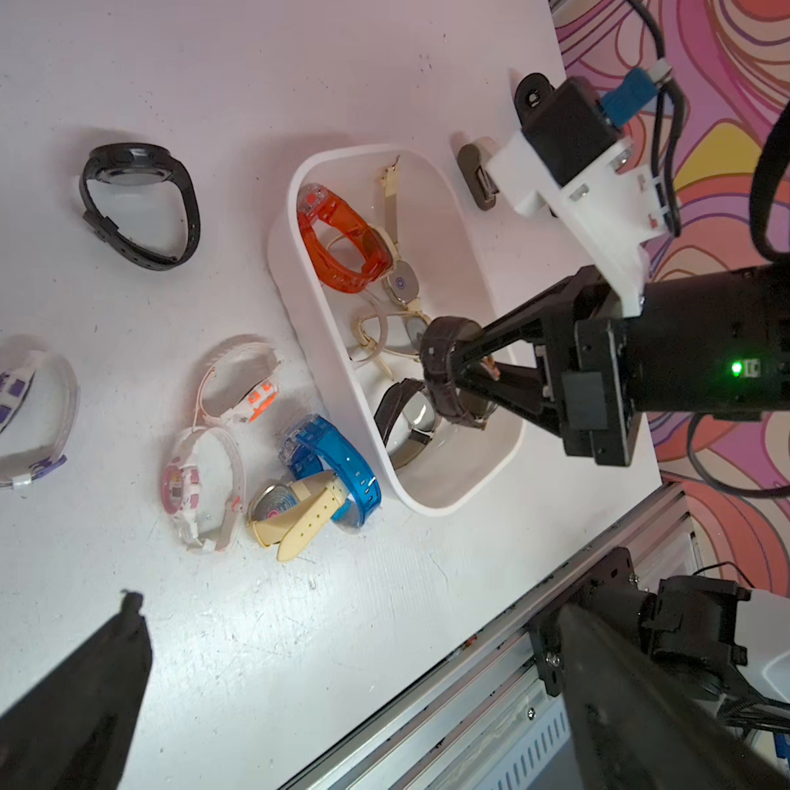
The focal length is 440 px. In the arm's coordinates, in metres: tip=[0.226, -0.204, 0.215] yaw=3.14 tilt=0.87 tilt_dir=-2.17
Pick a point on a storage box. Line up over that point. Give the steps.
Storage box: at (440, 495)
Spot straight below the gripper: (156, 546)
Error right in the picture ≈ 0.193 m
Error up in the picture ≈ 0.026 m
Picture right, in the arm's axes = (cos(yaw), sin(yaw)) = (cos(3.14), sin(3.14)) = (-1.000, 0.002)
Picture up, in the arm's axes = (-sin(yaw), cos(yaw)) = (-0.002, -1.000)
Move = error right × picture right + error up × picture up = 0.193 × (-1.000, 0.002) + 0.026 × (-0.002, -1.000) = (-0.193, -0.026) m
Target = tip + move = (0.226, -0.204) + (-0.193, -0.026) = (0.033, -0.230) m
Length of the move = √((-0.193)² + (-0.026)²) = 0.195 m
Lined up before the move (within 0.02 m)? 0.195 ≥ 0.02, so no
